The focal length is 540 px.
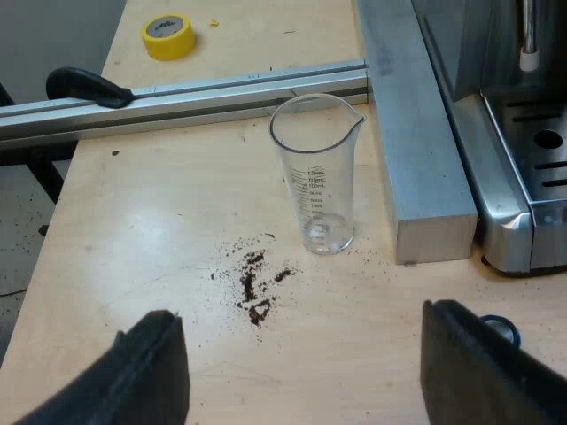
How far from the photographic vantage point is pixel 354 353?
35.2 centimetres

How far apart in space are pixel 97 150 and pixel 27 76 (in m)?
0.669

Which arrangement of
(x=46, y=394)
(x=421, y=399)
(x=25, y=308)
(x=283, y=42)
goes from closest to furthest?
(x=421, y=399) < (x=46, y=394) < (x=25, y=308) < (x=283, y=42)

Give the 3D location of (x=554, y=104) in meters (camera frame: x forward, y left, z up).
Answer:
(0.389, -0.189, 0.087)

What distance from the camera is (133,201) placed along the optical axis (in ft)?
1.541

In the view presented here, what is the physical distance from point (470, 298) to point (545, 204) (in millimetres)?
78

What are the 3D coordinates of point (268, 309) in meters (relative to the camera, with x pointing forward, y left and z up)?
(0.383, 0.016, -0.060)

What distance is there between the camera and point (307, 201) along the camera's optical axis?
354mm

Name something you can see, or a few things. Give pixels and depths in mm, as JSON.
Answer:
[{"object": "metal bar", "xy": [417, 159], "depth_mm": 384}, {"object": "bench", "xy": [133, 248], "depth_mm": 436}, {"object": "machine", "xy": [522, 178], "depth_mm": 352}]

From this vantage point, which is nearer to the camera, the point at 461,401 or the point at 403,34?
the point at 461,401

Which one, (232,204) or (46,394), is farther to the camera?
(232,204)

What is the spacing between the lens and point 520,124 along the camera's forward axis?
1.255 ft

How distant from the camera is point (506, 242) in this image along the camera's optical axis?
34.2 cm

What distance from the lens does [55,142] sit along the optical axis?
1.761 feet

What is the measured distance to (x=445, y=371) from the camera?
104 millimetres

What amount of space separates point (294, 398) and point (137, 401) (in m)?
0.265

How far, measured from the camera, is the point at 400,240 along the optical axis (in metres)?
0.367

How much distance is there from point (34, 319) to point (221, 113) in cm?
24.3
